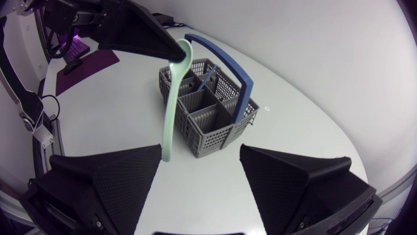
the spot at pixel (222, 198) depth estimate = 28.3cm
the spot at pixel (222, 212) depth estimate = 26.0cm
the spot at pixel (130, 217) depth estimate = 5.8cm
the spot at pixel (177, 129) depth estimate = 38.7cm
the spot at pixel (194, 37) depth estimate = 28.8cm
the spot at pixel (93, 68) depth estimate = 52.0cm
